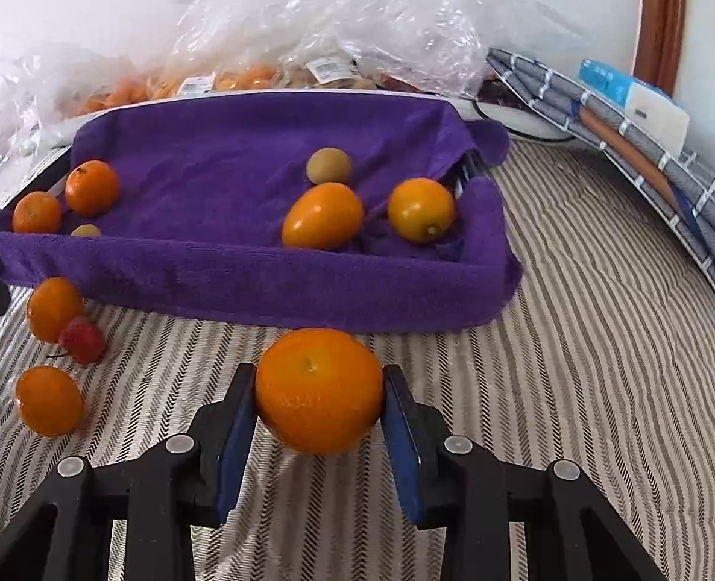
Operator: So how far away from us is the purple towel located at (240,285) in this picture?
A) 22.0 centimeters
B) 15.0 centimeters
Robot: B
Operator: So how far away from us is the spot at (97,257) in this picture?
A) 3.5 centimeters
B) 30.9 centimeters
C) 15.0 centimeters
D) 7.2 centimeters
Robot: C
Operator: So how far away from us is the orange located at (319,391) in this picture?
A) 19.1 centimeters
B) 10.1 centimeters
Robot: B
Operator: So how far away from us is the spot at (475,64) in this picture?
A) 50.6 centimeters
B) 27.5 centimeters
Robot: B
